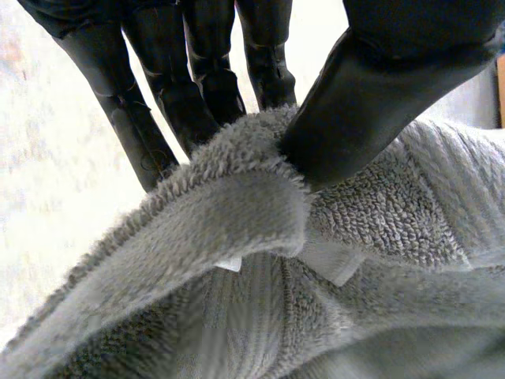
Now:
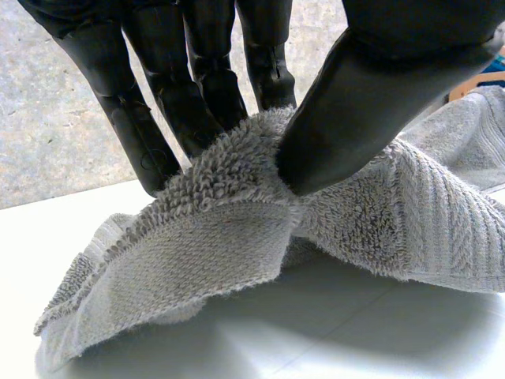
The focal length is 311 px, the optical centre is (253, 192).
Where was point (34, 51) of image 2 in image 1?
[91, 146]
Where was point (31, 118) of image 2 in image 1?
[97, 205]
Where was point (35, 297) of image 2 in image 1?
out of view
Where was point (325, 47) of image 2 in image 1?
hidden
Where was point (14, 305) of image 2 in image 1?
out of view
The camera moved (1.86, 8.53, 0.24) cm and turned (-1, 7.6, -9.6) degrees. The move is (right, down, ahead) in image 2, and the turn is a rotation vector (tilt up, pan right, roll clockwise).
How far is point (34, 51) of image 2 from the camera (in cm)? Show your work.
Same point in image 1: (91, 146)
Lens distortion: small
Corrected for the turn = (91, 146) rotated by (1, -7.6, 9.6) degrees = (45, 104)
Shift in y = 104 - 51 = 53 px
Pixels from centre = 104 - 192 = -88 px
Depth = (focal length * move down - pixels from centre * move ahead) / shift = (311 * 8.53 - (-88) * 0.24) / 53 = (2652.83 - (-21.12)) / 53 = 2673.95 / 53 = 50.5 cm
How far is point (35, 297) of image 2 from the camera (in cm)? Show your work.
Same point in image 1: out of view, so can't triangulate
Depth by eye ≈ 28.4 cm
